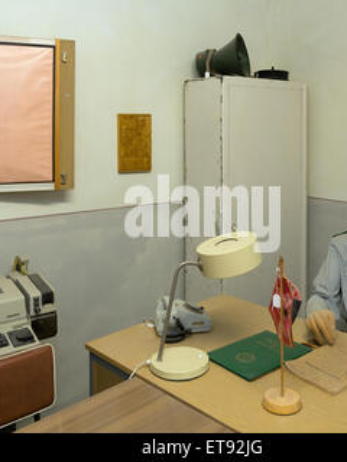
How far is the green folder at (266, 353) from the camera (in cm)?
184.2
